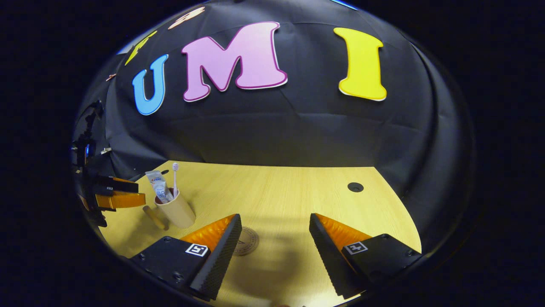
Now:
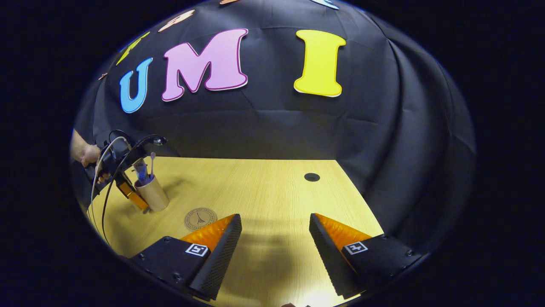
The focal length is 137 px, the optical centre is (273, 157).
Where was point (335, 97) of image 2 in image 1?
[380, 100]
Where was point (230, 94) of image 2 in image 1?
[267, 94]
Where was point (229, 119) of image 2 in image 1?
[265, 122]
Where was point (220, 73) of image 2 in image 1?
[254, 69]
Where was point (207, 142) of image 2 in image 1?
[238, 147]
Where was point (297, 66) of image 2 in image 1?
[340, 66]
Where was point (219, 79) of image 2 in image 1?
[253, 76]
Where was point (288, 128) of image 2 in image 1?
[331, 134]
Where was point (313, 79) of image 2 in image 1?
[358, 80]
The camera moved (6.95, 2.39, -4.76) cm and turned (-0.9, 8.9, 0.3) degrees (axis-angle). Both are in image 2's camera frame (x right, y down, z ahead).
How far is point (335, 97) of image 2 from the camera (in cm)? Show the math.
In image 1: (380, 100)
Lens distortion: too large to triangulate
Estimated depth ≈ 38.7 cm
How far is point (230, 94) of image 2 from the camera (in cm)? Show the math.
In image 1: (267, 94)
Lens distortion: too large to triangulate
Estimated depth ≈ 40.8 cm
